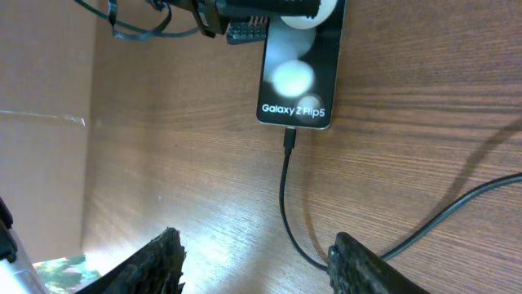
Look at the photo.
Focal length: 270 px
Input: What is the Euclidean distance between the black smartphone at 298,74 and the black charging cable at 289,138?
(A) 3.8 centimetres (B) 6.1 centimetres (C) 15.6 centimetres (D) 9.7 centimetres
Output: (B)
